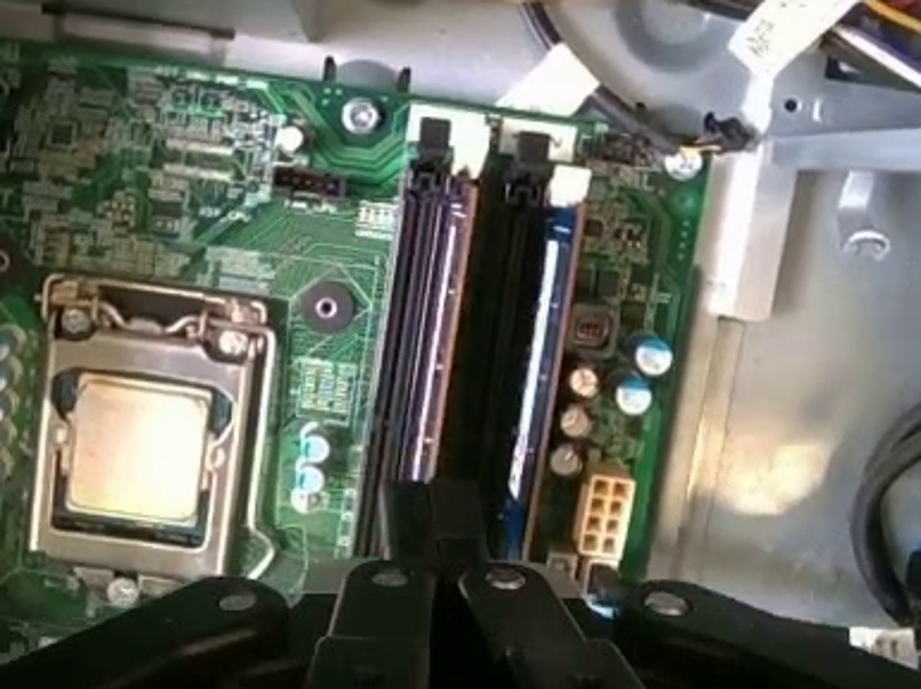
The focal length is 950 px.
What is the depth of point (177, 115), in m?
0.209
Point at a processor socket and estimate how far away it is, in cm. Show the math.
Location: (158, 373)
Endpoints: (148, 576), (165, 288)
Apparent span = sqrt((165 - 148)^2 + (576 - 288)^2) = 289 px
Actual span: about 6.7 cm
Depth = focal length * actual span / apparent span = 950 * 6.7 / 289 = 22.0 cm
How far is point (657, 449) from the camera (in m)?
0.227
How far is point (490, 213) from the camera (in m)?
0.198
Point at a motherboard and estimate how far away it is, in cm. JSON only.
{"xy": [44, 332], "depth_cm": 21.3}
